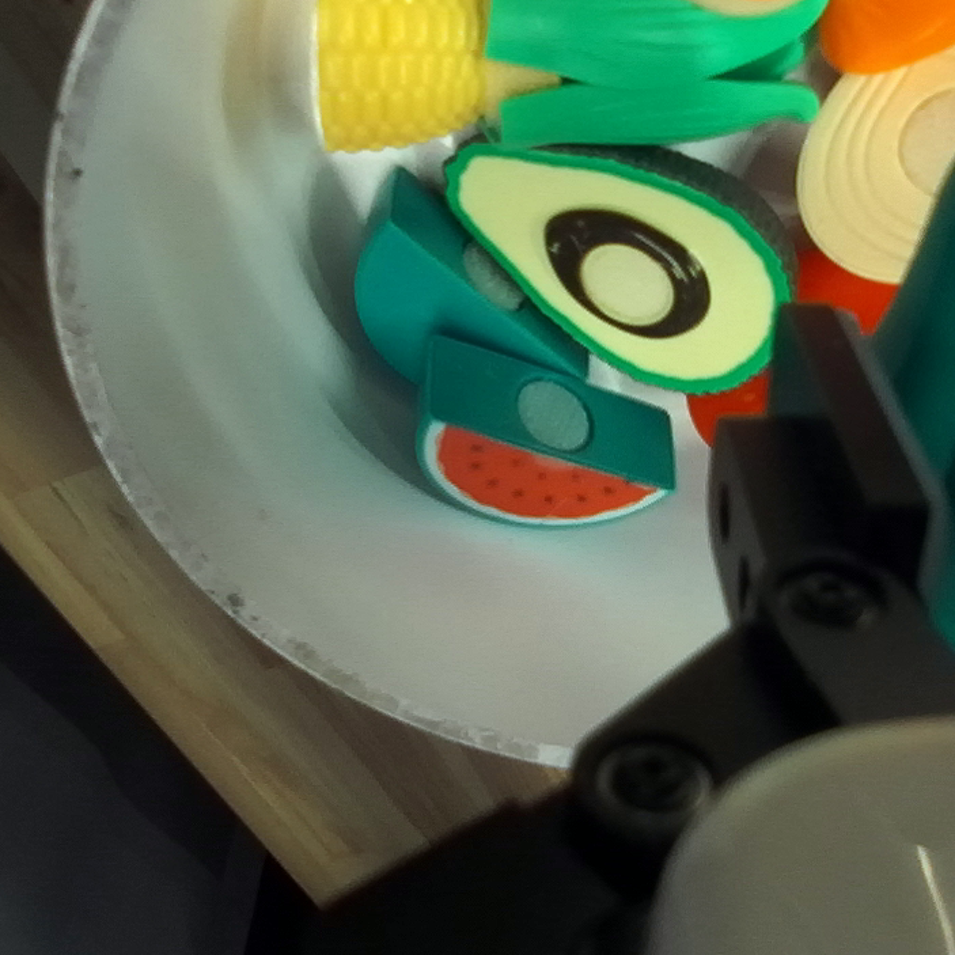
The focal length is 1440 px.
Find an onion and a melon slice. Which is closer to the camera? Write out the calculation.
Onion: pixel (871, 167), depth ≈ 24.0 cm
Melon slice: pixel (529, 482), depth ≈ 27.6 cm
Compare the depths: 24.0 < 27.6
Closer to the camera: onion
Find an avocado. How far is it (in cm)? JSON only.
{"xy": [488, 192], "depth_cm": 24.8}
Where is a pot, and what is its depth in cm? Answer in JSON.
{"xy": [196, 378], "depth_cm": 23.6}
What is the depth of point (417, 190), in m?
0.264
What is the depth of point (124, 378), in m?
0.216
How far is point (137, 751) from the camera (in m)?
0.613
